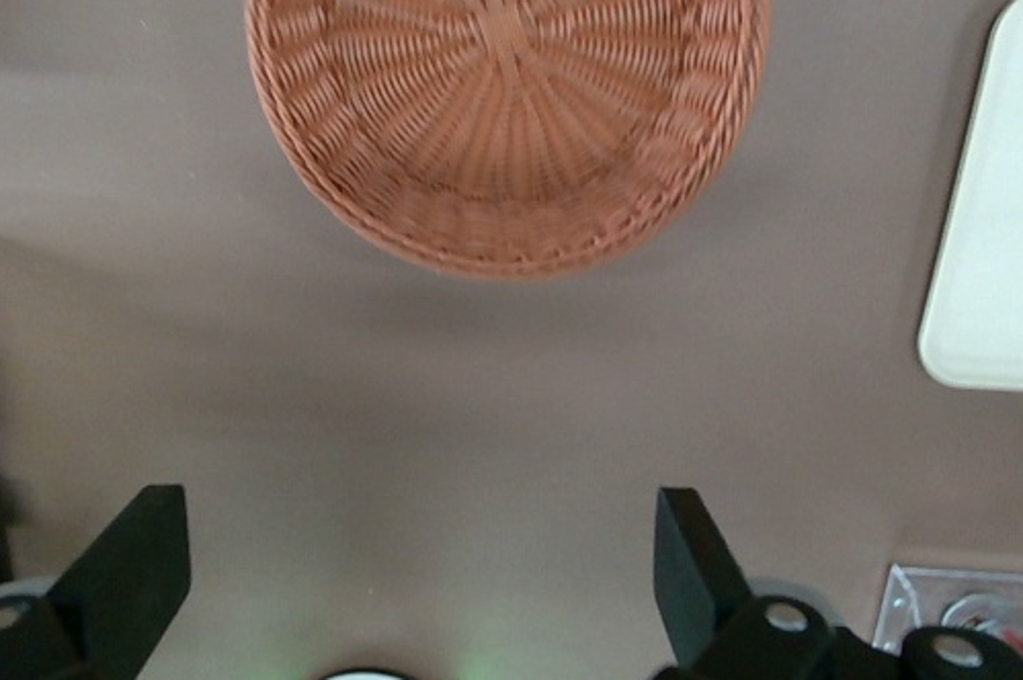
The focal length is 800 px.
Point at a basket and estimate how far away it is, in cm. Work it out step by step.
Location: (509, 11)
Opposite edges: (244, 11), (769, 11)
Size in the image = 769 - 244 = 525 px
Actual size ~ 29.1 cm
Depth = focal length * actual size / size in the image = 800 * 29.1 / 525 = 44.3 cm
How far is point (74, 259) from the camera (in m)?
0.562
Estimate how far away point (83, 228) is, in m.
0.555
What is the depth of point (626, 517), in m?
0.603
